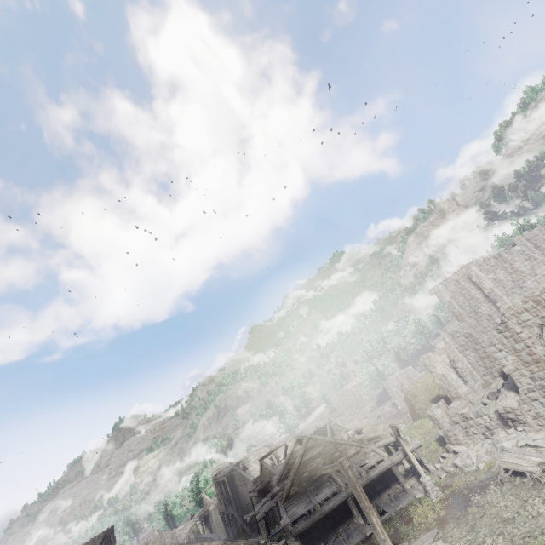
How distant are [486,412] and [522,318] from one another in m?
7.56

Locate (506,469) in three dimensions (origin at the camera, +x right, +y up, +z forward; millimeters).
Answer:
(14382, -12129, 16766)

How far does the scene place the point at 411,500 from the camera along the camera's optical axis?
19219 millimetres

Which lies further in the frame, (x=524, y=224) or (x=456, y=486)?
(x=524, y=224)

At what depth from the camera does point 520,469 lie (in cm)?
1507

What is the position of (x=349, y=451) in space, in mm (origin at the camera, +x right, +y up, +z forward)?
(6474, -15058, 22891)

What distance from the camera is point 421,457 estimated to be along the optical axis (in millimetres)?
20891

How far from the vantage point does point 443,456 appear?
846 inches

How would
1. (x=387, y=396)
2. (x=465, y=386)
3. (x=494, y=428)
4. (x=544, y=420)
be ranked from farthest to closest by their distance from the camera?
(x=387, y=396) → (x=465, y=386) → (x=494, y=428) → (x=544, y=420)

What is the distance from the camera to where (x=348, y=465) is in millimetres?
10562

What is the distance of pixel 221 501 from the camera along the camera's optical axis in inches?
1982

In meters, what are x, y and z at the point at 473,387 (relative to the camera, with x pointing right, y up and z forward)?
(19.81, -11.32, 26.92)

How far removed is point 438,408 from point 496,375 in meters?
10.5

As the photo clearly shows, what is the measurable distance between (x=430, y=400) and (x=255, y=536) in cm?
3394

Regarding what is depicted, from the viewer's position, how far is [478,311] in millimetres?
36344

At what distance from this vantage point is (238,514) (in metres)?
46.4

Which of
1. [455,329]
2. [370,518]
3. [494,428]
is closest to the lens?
[370,518]

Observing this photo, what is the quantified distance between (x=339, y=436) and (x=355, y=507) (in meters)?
11.4

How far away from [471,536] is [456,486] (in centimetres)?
496

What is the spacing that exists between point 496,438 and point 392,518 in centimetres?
916

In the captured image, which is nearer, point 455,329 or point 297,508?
point 297,508

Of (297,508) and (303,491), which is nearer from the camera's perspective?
(297,508)

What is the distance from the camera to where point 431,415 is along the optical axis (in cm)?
2250
